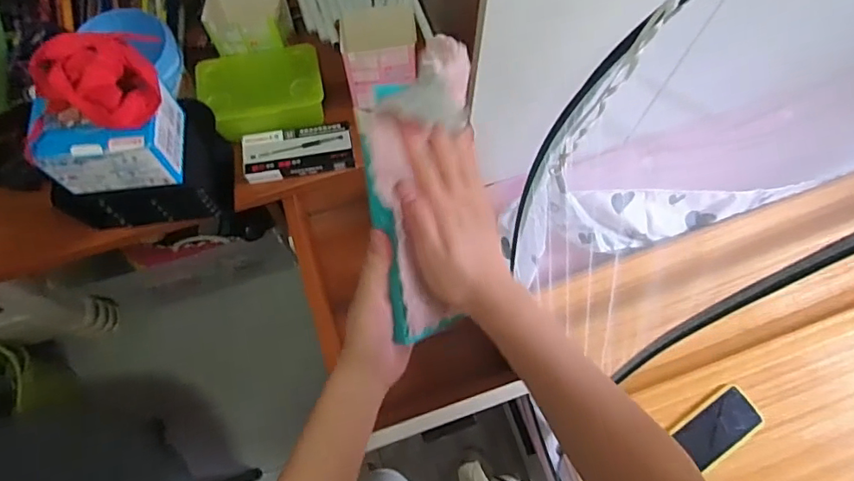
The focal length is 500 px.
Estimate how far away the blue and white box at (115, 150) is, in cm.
58.9
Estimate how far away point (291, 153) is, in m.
0.710
